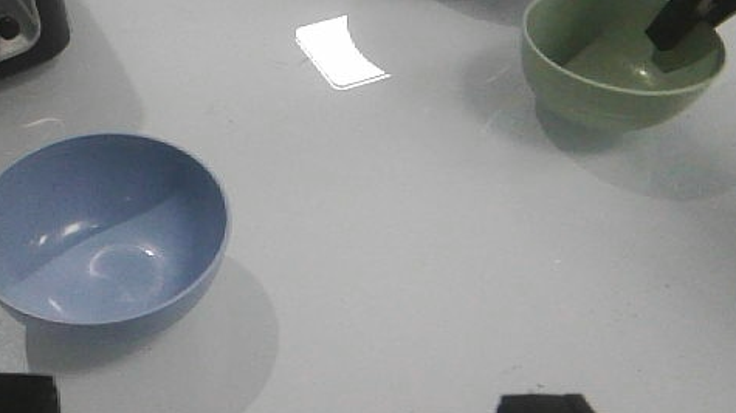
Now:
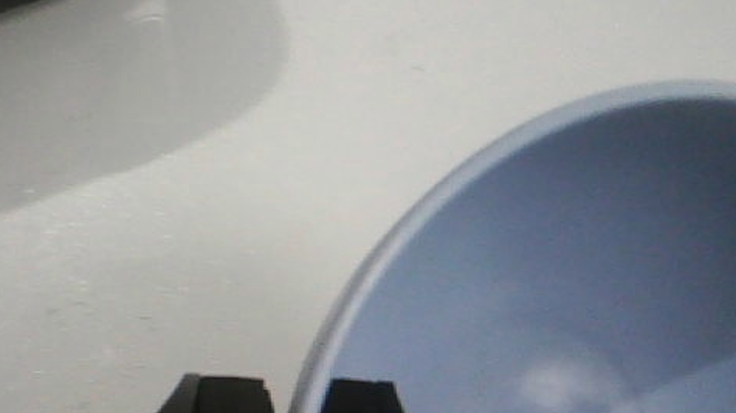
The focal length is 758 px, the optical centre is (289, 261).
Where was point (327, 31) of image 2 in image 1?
[169, 104]
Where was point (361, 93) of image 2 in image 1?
[191, 133]
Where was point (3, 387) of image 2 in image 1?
out of view
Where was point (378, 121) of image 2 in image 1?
[202, 147]
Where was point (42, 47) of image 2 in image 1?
out of view
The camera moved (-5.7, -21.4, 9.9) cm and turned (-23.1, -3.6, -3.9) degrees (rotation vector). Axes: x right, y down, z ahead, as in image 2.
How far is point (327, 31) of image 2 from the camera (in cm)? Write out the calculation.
Same point in image 1: (169, 104)
Lens distortion: small
With the camera's turn undone = (169, 104) rotated by (23.1, 3.6, 3.9) degrees = (224, -271)
Disparity in y = -271 - 31 = -302 px
Pixels from centre = -271 - 261 = -532 px
Depth = (focal length * move down - pixels from centre * move ahead) / disparity = (758 * (-21.4) - (-532) * 9.9) / (-302) = (-16221.2 - (-5266.8)) / (-302) = -10954.4 / (-302) = 36.3 cm
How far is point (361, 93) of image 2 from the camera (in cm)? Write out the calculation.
Same point in image 1: (191, 133)
Lens distortion: small
With the camera's turn undone = (191, 133) rotated by (23.1, 3.6, 3.9) degrees = (249, -229)
Disparity in y = -229 - 93 = -322 px
Pixels from centre = -229 - 261 = -490 px
Depth = (focal length * move down - pixels from centre * move ahead) / disparity = (758 * (-21.4) - (-490) * 9.9) / (-322) = (-16221.2 - (-4851)) / (-322) = -11370.2 / (-322) = 35.3 cm
